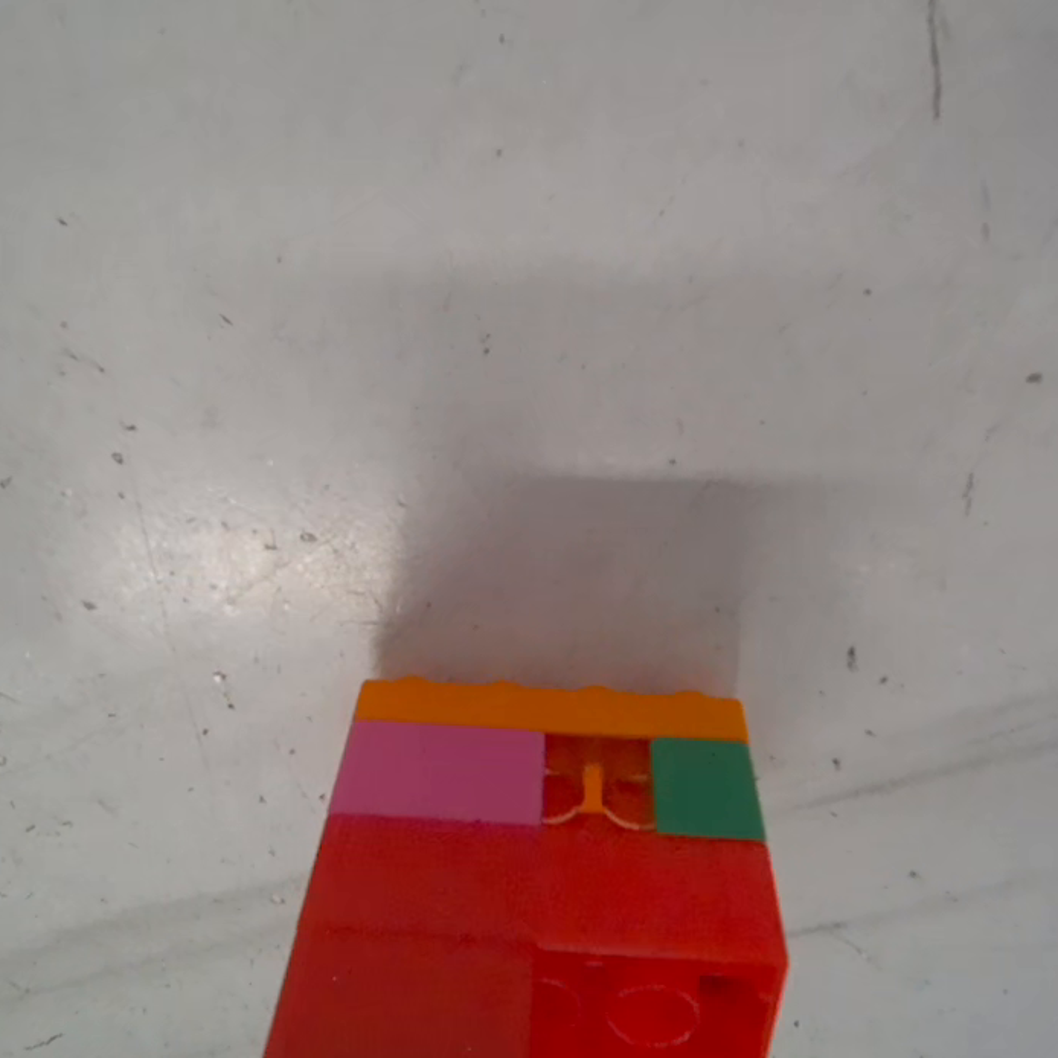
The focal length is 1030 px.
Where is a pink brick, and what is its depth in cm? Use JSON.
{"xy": [423, 770], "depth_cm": 15.9}
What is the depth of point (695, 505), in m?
0.158
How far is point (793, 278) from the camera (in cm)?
13.9
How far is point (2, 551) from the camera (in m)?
0.174
